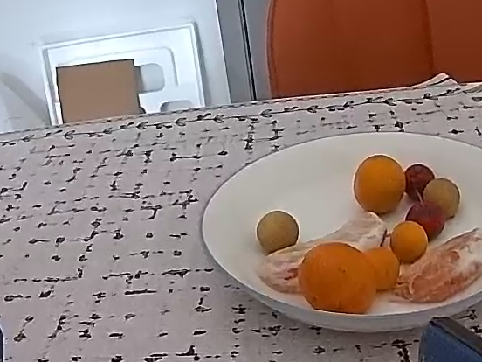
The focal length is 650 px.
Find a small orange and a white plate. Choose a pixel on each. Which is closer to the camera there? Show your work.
Small orange: pixel (336, 274), depth ≈ 32.7 cm
White plate: pixel (307, 180), depth ≈ 45.5 cm
Depths: 32.7 < 45.5
Closer: small orange
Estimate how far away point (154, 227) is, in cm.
46.2
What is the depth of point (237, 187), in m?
0.436
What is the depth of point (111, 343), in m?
0.361
